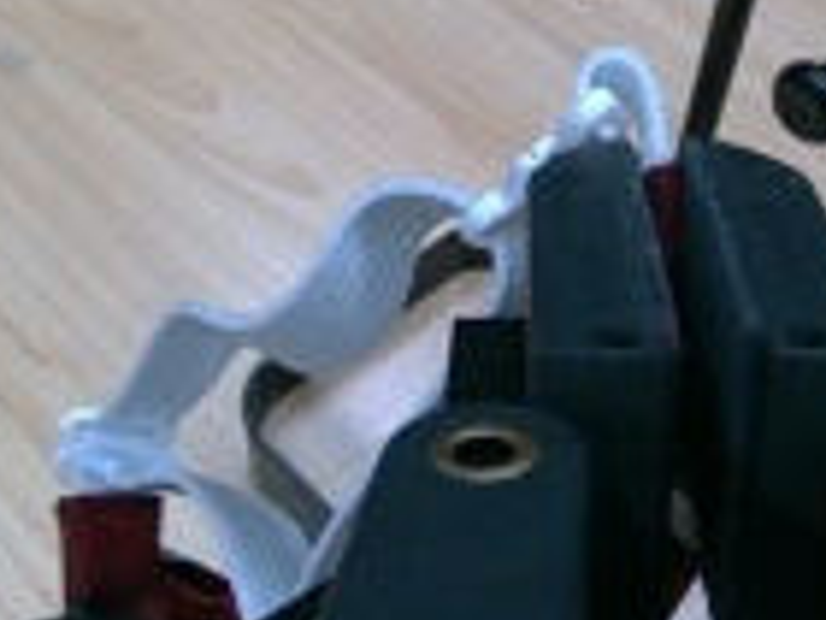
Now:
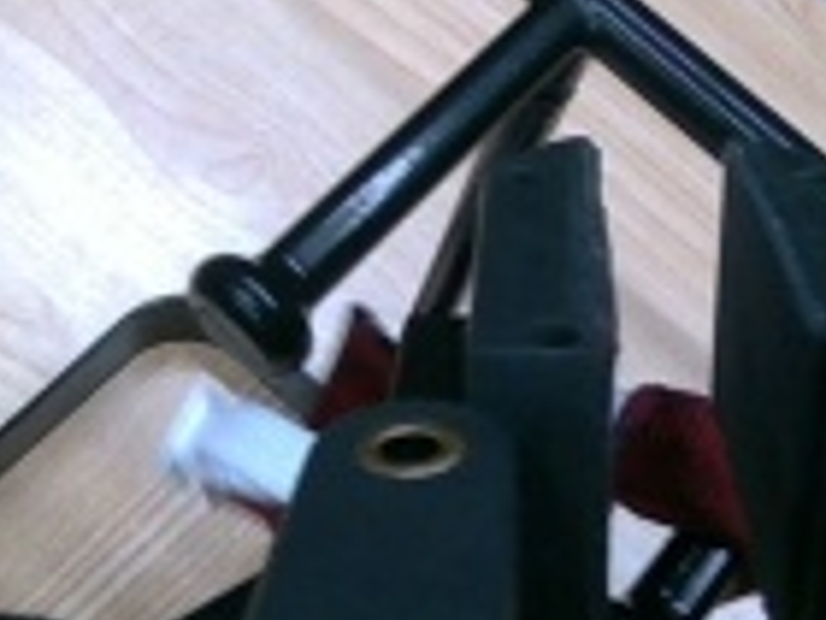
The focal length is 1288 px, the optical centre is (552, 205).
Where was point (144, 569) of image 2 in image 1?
hidden
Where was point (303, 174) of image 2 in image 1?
hidden
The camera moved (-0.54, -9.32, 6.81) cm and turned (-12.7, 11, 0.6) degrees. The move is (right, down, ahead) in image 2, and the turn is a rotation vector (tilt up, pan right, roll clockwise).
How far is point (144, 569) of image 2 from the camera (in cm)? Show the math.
Match in image 1: hidden, so can't triangulate
Estimated depth ≈ 26.6 cm
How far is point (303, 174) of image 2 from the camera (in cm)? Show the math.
Match in image 1: hidden, so can't triangulate
Estimated depth ≈ 33.1 cm
